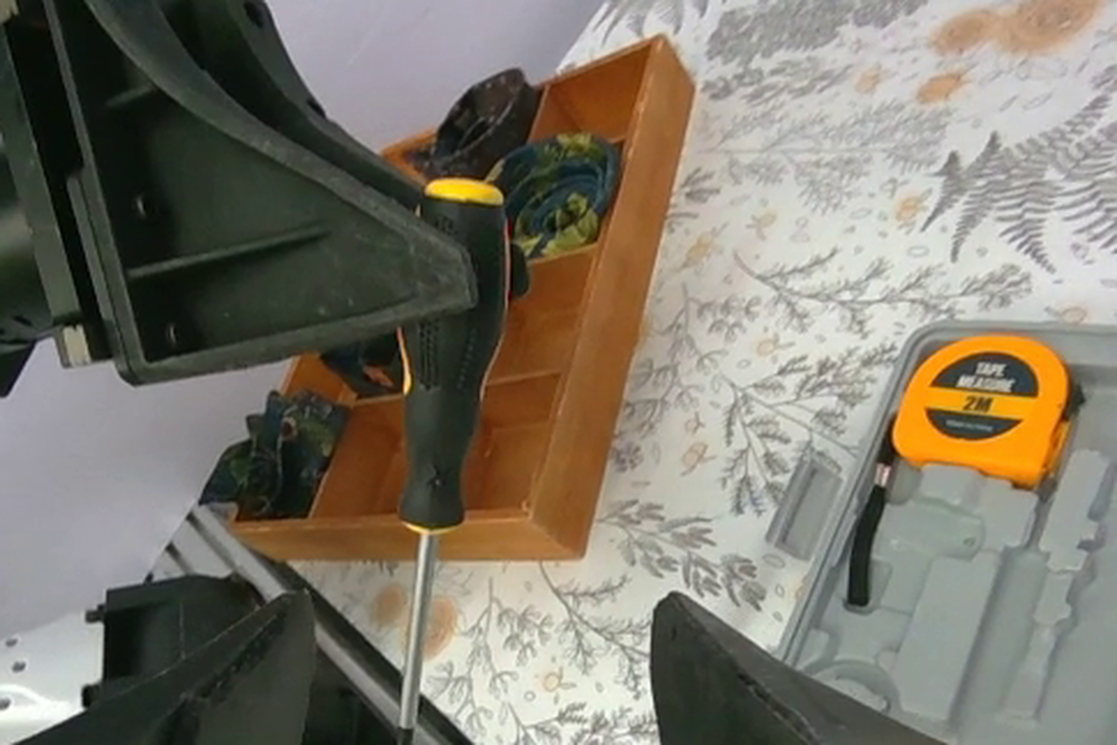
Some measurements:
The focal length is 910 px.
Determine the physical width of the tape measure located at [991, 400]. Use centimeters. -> Around 5.8 centimeters
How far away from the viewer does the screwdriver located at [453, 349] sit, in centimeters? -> Around 20.4 centimeters
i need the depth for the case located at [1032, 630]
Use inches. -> Around 12.4 inches
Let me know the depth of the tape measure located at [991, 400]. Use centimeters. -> Around 34.6 centimeters
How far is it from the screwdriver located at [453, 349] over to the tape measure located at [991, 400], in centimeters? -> Around 24.7 centimeters
